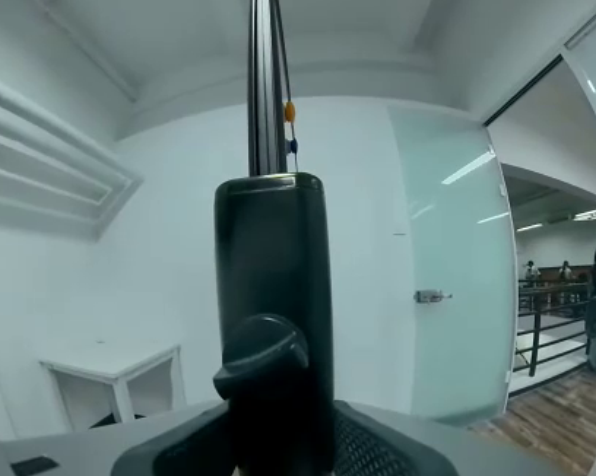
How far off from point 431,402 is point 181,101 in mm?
3219

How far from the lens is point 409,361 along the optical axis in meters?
1.220

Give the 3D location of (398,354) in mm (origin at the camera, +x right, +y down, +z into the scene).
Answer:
(667, 721, 1235)

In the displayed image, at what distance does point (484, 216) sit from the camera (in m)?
1.392

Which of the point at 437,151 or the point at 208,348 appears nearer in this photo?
the point at 208,348

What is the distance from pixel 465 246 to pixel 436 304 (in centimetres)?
46.2

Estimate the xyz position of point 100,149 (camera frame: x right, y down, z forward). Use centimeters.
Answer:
(-124.0, -64.8, 113.1)

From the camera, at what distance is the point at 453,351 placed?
1214 mm

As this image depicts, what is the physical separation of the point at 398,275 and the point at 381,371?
639 millimetres

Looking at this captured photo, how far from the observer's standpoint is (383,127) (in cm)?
156.5

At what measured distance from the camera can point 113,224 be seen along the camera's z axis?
1510 millimetres

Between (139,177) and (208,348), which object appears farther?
(139,177)

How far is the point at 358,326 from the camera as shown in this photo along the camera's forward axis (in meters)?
1.284

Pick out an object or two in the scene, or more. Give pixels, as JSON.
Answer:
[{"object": "knob", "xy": [259, 349]}]

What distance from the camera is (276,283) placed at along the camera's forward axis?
0.254ft

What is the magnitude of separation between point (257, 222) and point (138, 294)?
1.798 metres

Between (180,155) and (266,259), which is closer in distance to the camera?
(266,259)

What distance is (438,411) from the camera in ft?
3.701
